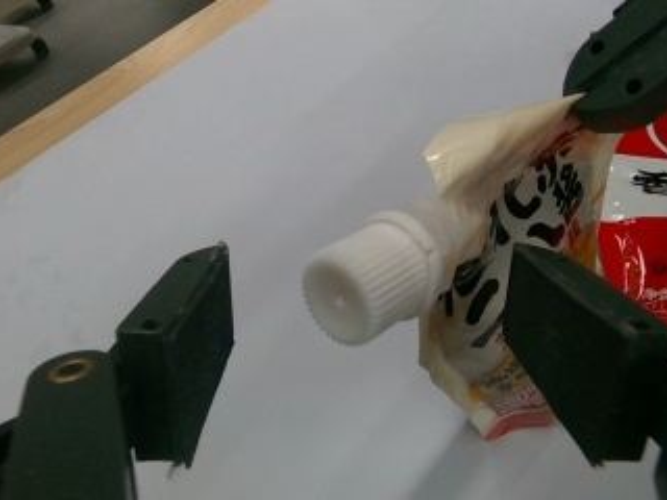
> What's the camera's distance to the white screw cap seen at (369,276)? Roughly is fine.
77 mm
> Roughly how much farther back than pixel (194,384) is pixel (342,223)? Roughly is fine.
189 mm
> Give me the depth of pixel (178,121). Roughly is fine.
337 mm
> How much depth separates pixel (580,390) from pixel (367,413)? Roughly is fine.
132 mm
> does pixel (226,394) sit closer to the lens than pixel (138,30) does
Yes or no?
Yes
